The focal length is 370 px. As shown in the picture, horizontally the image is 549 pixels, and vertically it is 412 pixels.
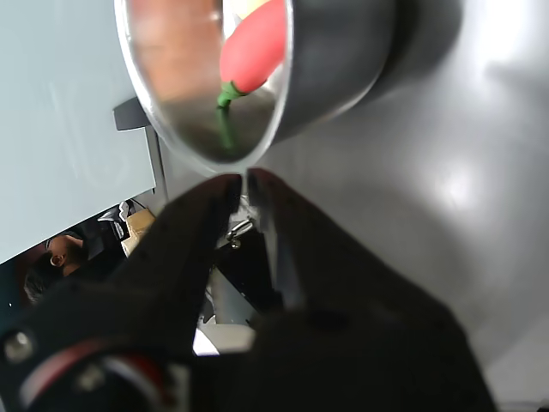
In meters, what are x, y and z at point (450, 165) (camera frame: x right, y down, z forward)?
(0.112, -0.026, 0.201)

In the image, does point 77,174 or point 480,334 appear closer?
point 480,334

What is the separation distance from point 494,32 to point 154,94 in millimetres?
249

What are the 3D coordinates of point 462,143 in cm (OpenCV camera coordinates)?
(11.5, -3.8, 18.8)

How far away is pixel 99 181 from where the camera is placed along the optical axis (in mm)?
560

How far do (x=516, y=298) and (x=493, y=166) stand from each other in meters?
0.092

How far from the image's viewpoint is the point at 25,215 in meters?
0.496

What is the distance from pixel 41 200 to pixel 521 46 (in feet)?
2.036

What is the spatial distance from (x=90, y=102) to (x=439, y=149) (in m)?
0.472

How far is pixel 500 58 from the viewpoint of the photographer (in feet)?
0.468

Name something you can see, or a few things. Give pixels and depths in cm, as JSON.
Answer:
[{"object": "red chilli", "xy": [255, 47], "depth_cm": 22.1}, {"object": "pan", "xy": [334, 59], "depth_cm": 15.4}]

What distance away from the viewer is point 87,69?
17.54 inches

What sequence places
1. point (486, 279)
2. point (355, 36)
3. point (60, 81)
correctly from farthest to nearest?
point (60, 81) → point (486, 279) → point (355, 36)

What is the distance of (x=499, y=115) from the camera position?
0.525 feet

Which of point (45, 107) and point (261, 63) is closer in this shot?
point (261, 63)

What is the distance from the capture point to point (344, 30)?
0.476 feet

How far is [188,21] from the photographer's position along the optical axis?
10.98 inches

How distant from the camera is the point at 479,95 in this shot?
16.5 centimetres
